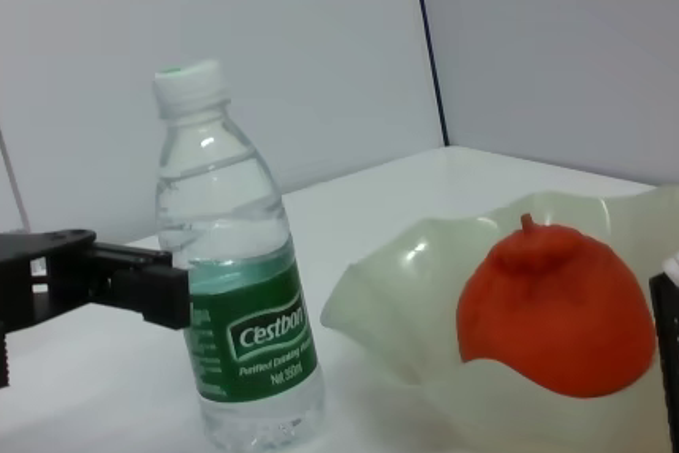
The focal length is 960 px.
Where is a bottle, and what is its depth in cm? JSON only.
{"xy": [242, 309], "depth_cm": 42.1}
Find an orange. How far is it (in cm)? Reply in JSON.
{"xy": [559, 309], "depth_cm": 42.2}
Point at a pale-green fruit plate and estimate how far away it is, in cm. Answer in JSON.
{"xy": [409, 295], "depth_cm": 49.8}
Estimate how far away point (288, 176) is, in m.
0.90
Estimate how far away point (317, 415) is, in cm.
45.0
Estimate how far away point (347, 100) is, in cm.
89.8
